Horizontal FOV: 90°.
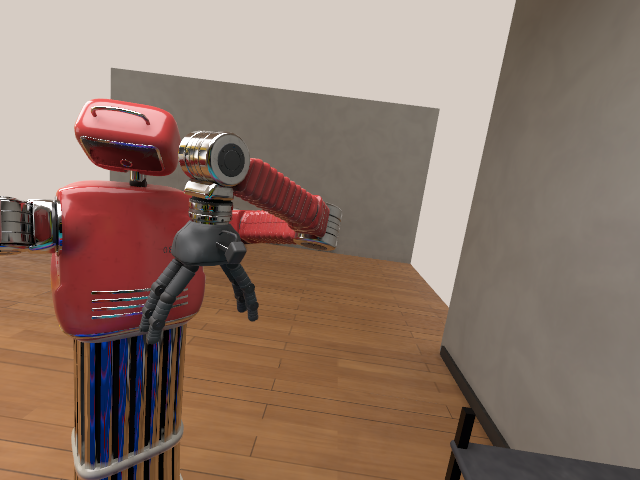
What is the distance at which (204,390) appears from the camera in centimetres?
204.5

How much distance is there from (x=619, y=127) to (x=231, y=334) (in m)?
2.797

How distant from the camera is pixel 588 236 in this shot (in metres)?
1.446

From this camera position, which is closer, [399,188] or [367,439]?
[367,439]

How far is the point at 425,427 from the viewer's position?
1.979 metres

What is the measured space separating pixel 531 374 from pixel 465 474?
1.260 metres

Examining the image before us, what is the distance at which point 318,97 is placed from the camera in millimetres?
5942

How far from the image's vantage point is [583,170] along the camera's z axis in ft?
5.023

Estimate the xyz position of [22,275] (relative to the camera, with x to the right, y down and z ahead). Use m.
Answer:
(-3.163, 0.377, 3.411)

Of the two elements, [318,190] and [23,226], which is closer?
[23,226]

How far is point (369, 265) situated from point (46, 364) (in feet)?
15.136

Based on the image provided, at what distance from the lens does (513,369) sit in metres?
1.852

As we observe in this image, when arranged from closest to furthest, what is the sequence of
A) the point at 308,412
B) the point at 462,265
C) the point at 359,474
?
1. the point at 359,474
2. the point at 308,412
3. the point at 462,265

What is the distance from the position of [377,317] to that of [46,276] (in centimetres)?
362.3

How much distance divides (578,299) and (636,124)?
75.7 centimetres

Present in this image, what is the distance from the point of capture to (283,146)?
6.135 metres

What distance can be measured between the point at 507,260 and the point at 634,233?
0.856 m

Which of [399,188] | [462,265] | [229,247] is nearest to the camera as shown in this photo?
[229,247]

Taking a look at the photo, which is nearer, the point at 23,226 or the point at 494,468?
the point at 23,226

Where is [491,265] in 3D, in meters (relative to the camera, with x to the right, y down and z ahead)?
(1.209, 0.180, 2.263)

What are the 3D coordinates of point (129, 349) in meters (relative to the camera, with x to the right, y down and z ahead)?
(-0.462, 0.265, 0.778)

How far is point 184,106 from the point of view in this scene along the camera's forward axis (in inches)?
240.40

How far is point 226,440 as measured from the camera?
1693 millimetres
